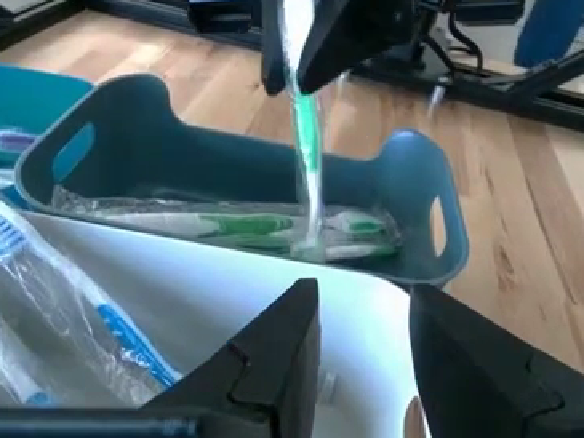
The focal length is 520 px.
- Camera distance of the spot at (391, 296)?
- ~8.0 inches
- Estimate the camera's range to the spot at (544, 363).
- ~2.7 inches
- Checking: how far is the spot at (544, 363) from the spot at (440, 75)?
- ~21.7 inches
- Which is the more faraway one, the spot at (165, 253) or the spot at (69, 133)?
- the spot at (69, 133)
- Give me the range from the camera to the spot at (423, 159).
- ~12.1 inches
